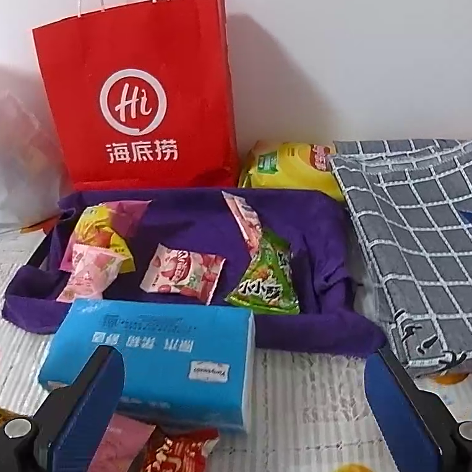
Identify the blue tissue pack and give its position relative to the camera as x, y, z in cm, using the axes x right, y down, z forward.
(-3.6, 7.1, 25.2)
